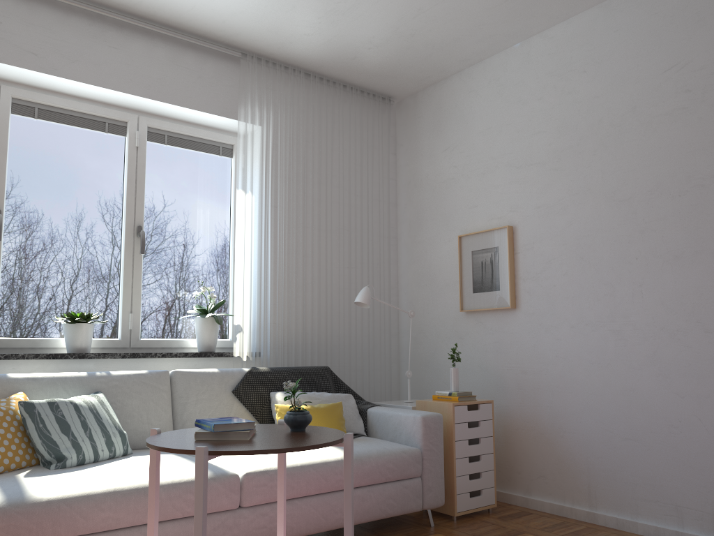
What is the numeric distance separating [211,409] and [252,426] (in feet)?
5.03

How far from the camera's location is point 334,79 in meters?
4.51

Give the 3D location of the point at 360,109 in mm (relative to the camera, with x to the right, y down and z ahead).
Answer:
(23, -1259, 4593)

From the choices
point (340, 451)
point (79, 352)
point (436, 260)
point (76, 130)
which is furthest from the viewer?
point (436, 260)

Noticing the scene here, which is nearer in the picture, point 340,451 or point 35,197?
point 340,451

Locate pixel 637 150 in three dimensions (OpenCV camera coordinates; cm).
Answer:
(150, -69, 331)

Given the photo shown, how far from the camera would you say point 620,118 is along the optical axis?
3.40 meters

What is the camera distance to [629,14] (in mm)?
3398

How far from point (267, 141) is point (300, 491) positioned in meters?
2.31

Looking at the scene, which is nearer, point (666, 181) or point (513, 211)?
point (666, 181)

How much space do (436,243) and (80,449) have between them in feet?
8.98

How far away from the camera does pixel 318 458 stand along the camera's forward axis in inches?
114

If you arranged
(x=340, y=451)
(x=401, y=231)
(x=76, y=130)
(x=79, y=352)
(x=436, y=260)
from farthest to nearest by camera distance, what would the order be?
(x=401, y=231)
(x=436, y=260)
(x=76, y=130)
(x=79, y=352)
(x=340, y=451)

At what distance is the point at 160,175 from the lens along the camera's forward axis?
3971 millimetres

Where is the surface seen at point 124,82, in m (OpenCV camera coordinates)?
(-1.36, -1.15, 3.63)

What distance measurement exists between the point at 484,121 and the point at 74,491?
328 cm

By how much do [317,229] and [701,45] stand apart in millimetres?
2454

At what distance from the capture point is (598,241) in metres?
3.46

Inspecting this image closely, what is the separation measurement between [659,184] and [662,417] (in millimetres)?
1188

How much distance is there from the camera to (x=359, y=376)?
4384mm

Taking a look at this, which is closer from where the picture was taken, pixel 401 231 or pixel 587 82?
pixel 587 82

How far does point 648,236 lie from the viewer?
3231 mm

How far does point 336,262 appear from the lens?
4344 millimetres
